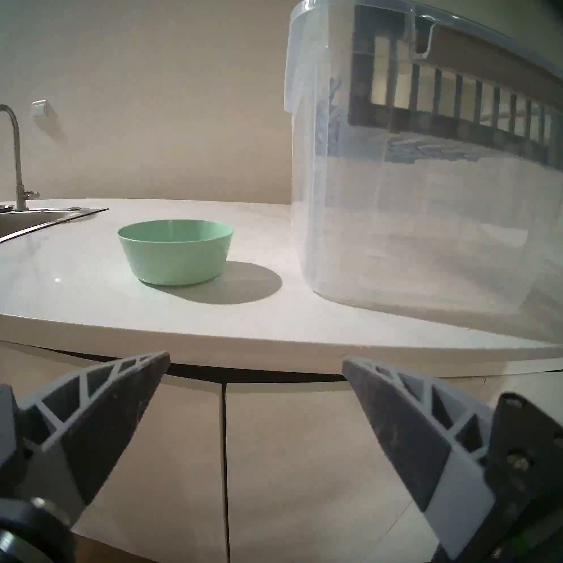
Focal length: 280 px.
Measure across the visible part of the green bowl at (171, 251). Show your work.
Real size ≈ 9.7 cm
Opposite edges: (124, 252), (227, 252)
Size in pixels = 227 - 124 = 103 px
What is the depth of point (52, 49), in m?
0.916
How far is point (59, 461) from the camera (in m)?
0.053
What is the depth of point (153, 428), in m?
0.199
